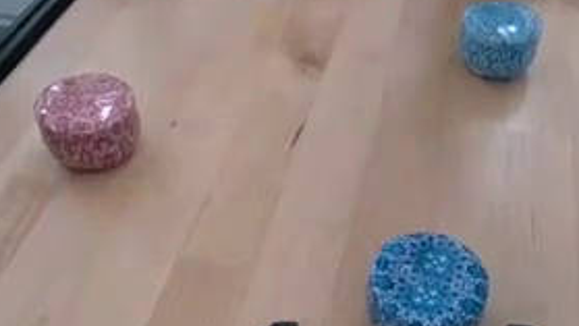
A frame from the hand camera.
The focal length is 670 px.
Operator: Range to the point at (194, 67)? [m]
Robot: 0.538
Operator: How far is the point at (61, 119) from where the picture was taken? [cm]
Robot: 43.4
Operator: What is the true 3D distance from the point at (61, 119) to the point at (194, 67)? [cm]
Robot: 13.3
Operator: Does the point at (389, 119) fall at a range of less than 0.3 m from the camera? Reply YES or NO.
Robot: NO
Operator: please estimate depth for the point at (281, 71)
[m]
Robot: 0.535
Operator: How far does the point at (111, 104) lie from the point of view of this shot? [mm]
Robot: 443
